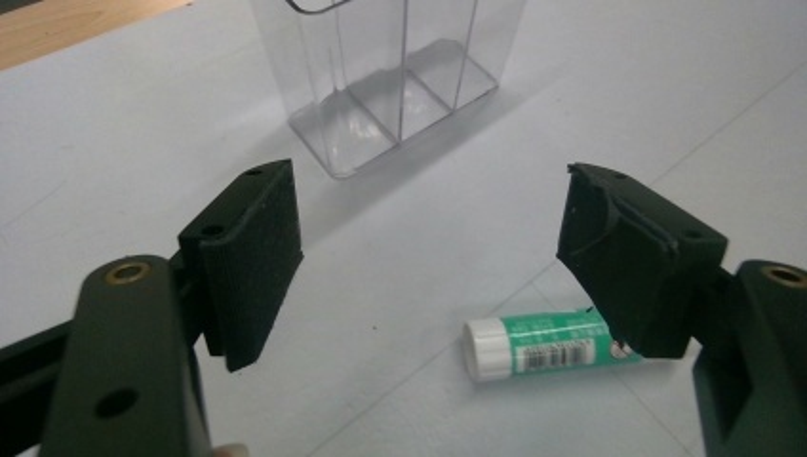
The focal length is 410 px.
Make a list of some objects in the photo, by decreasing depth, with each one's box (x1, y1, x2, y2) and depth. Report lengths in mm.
1. clear plastic container: [251, 0, 525, 177], 178 mm
2. green glue stick: [463, 308, 641, 381], 164 mm

